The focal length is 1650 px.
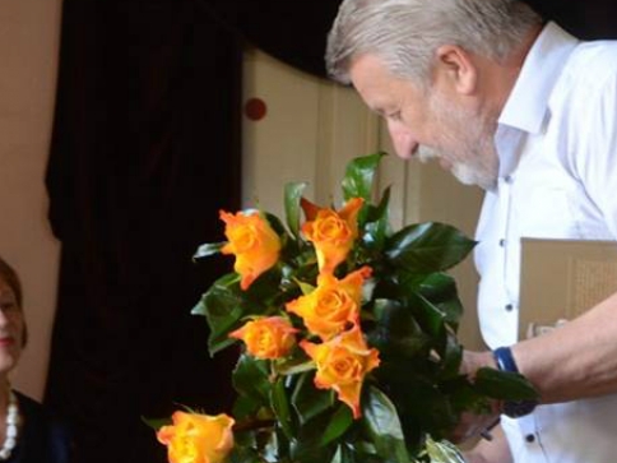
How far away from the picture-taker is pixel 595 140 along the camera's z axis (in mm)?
2187

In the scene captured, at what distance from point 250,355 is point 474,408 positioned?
11.0 inches

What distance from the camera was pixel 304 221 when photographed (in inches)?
80.7

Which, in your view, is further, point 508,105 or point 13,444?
point 13,444

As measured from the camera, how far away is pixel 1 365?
409 centimetres

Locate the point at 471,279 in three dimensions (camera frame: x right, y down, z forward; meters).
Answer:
(0.56, 0.17, 5.73)

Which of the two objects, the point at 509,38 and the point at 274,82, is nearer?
the point at 509,38

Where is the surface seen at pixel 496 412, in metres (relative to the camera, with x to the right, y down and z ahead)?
(0.24, 0.23, 2.09)

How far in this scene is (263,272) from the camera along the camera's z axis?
2023 millimetres

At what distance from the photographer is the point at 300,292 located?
2.05 meters

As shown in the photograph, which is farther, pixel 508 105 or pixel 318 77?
pixel 318 77

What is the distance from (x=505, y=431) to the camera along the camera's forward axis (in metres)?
2.43

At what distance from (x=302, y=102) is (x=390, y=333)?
3763 millimetres

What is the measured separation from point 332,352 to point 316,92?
3878 millimetres

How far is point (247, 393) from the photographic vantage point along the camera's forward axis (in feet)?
6.63

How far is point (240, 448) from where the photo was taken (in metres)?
1.98

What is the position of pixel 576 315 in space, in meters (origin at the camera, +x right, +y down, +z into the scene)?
(0.36, 0.11, 2.24)

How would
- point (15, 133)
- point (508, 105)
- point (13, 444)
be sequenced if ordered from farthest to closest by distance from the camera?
1. point (15, 133)
2. point (13, 444)
3. point (508, 105)

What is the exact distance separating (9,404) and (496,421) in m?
2.28

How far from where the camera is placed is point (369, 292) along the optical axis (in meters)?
1.99

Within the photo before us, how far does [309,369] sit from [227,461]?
0.49 feet

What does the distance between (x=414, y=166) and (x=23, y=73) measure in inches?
54.1

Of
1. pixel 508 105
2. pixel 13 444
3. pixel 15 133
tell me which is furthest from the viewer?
pixel 15 133
